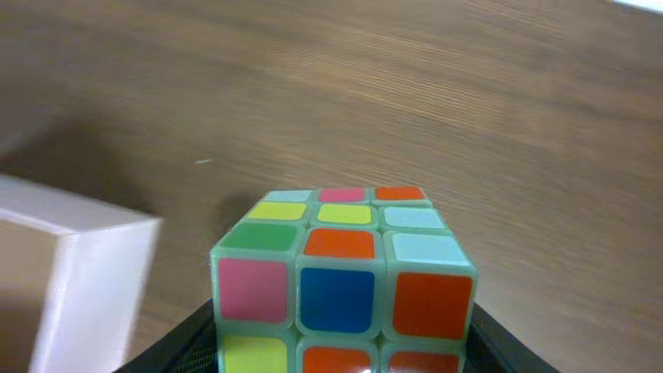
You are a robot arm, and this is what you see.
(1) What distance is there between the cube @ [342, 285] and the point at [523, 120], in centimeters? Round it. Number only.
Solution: 31
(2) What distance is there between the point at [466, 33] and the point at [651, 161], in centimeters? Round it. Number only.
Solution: 20
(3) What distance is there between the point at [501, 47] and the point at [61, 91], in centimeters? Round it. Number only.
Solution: 42
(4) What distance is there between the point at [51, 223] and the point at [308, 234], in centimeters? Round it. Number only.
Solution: 23
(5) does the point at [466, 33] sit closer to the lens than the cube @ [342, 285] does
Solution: no
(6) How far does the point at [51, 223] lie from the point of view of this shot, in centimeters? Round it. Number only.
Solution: 22
